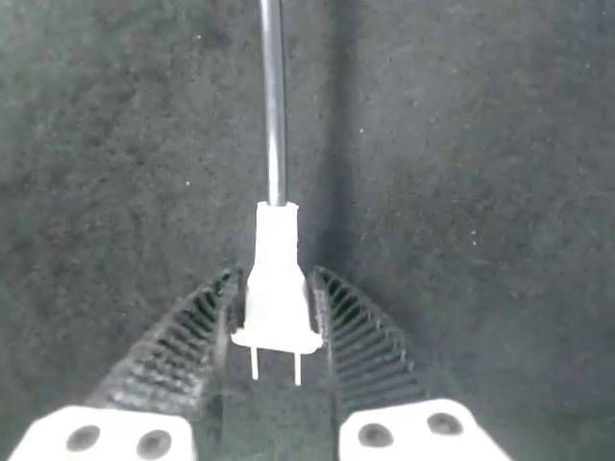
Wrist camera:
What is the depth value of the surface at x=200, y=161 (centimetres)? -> 13.4 cm.
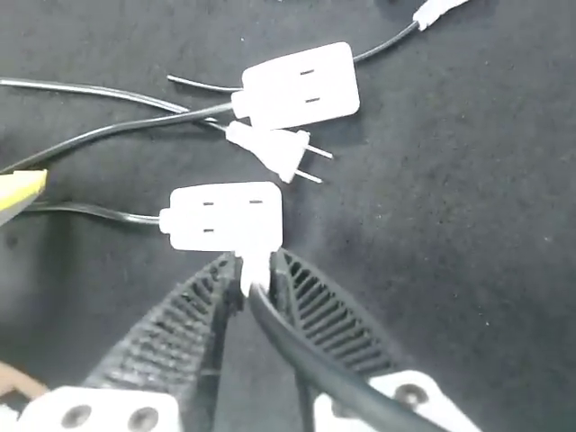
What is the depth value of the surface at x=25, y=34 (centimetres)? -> 23.0 cm.
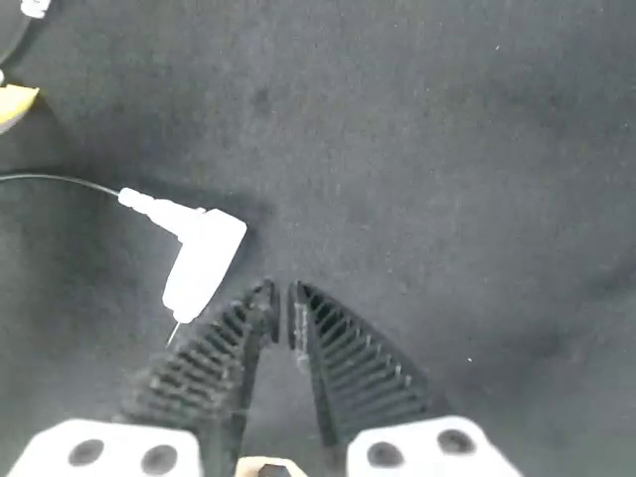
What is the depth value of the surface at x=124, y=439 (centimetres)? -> 7.4 cm.
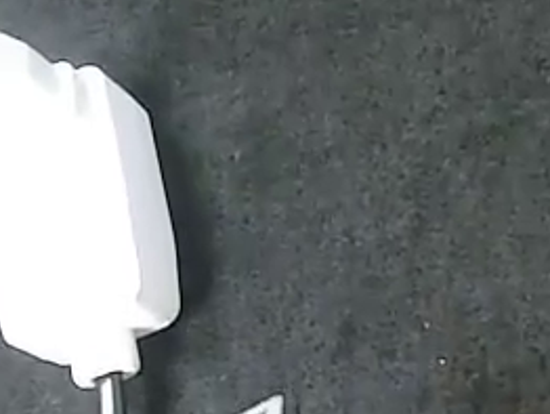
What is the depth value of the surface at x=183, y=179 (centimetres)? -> 18.3 cm.
